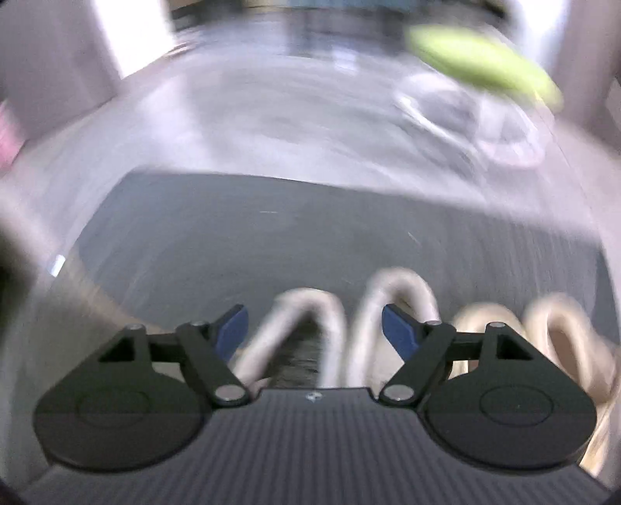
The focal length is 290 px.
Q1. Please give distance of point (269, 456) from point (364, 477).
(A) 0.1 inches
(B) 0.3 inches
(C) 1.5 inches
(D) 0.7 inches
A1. (D)

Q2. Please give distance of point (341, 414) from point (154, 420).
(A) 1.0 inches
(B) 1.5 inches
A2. (B)

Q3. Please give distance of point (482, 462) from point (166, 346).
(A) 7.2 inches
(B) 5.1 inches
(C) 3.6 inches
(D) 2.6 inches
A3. (C)

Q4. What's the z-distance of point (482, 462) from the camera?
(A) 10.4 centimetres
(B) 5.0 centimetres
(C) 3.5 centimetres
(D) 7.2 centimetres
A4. (C)

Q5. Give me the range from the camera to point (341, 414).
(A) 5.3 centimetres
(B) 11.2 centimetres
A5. (A)

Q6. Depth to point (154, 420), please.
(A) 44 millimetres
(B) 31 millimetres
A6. (A)

